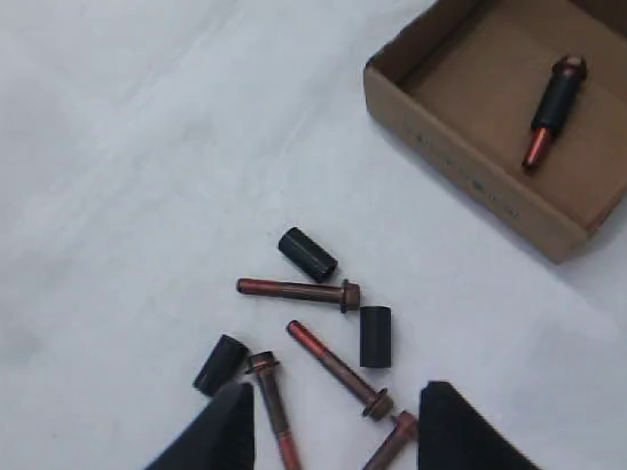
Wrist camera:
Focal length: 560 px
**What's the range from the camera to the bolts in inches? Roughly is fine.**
13 in

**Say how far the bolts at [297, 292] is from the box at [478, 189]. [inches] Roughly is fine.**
5 in

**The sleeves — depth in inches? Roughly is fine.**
12 in

